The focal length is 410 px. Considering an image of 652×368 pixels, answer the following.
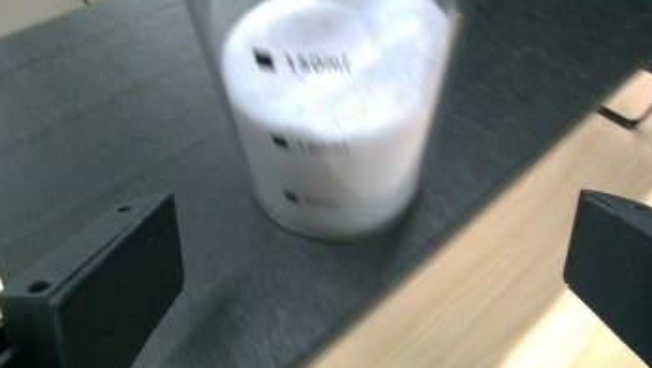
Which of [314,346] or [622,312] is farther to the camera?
[314,346]

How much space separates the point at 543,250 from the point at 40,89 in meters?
0.369

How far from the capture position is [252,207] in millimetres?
144

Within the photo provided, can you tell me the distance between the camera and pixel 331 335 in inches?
4.55

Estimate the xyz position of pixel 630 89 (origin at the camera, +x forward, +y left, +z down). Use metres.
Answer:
(0.455, -0.349, -0.109)

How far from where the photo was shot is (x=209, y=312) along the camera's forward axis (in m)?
0.122

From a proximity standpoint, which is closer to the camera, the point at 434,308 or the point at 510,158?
the point at 510,158

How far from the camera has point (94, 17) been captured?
229 millimetres

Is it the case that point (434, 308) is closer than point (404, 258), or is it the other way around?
point (404, 258)

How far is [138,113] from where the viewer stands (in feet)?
0.584

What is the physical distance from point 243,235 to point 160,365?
0.044m

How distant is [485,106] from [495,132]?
0.050ft

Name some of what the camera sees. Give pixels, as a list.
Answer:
- white jar (333, 113)

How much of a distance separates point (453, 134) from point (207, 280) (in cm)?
10.4

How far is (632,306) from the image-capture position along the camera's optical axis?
7.5 cm

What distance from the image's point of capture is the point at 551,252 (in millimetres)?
343

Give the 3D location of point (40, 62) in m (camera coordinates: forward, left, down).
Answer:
(0.205, 0.143, -0.061)

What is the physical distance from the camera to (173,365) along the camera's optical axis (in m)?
0.114
